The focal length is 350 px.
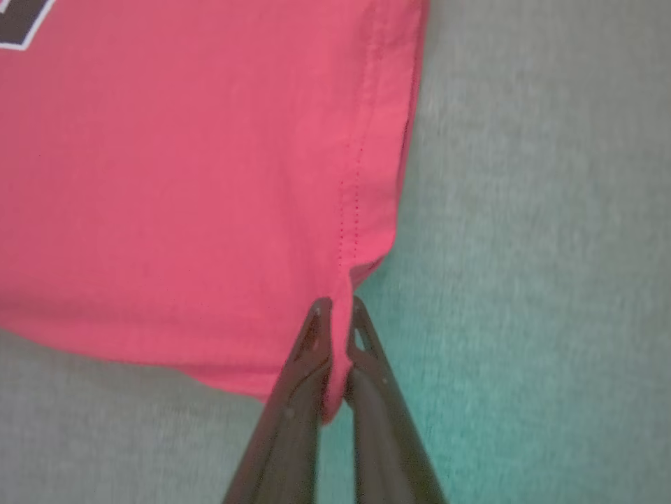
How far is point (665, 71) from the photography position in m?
0.137

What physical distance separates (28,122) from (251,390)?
0.127 meters

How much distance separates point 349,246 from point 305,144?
0.127 ft

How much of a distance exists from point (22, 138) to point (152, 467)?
127 mm

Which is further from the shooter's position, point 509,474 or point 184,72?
point 184,72

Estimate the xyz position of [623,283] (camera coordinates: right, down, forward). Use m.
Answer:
(0.099, 0.011, 0.116)

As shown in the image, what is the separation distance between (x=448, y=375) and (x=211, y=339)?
0.259 feet

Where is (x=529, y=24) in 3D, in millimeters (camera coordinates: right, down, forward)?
(76, -89, 140)

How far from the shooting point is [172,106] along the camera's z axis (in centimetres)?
12.5

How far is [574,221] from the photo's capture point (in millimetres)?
120

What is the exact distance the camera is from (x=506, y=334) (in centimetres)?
11.4

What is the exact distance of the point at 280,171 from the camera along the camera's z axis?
0.119 metres

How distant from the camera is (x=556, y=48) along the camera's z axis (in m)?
0.137

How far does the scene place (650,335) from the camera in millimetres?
113

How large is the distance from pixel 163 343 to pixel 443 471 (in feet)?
0.334

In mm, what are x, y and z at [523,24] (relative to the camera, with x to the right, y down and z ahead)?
(74, -89, 139)

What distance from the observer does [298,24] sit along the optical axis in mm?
128

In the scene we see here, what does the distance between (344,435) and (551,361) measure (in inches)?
2.88

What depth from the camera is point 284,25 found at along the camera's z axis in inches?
5.08
